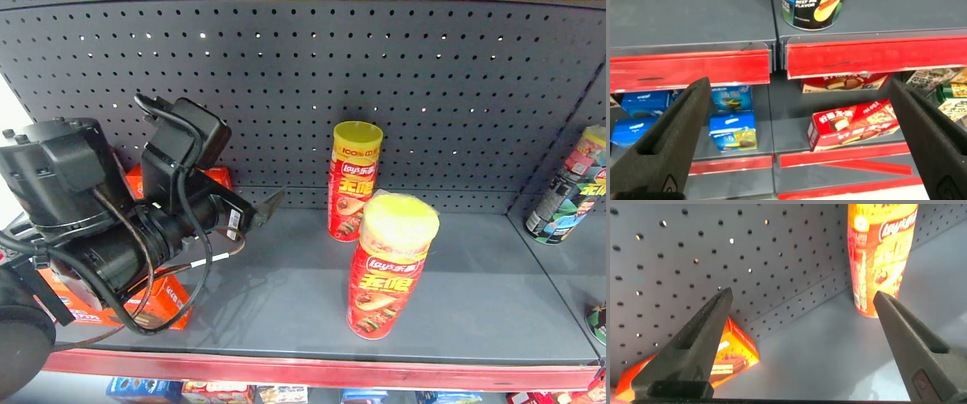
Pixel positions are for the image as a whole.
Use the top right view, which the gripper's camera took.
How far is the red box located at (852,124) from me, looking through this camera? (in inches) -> About 20.8 in from the camera.
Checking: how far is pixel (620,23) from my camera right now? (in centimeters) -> Pixel (620,23) sits about 24.2 cm away.
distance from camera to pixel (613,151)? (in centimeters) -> Roughly 56.2 cm.
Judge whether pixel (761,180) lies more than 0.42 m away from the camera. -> Yes
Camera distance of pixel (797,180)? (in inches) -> Around 36.5 in.
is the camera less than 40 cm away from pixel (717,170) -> No
